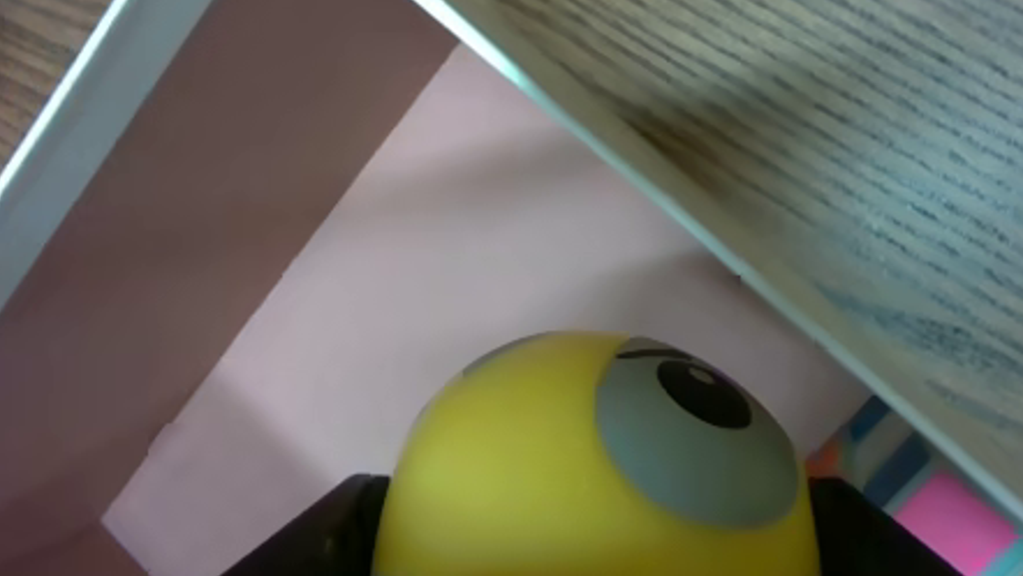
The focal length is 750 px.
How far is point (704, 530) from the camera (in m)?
0.072
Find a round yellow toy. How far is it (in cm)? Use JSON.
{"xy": [595, 535], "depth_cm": 7.0}
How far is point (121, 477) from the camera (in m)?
0.213
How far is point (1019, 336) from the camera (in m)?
0.162
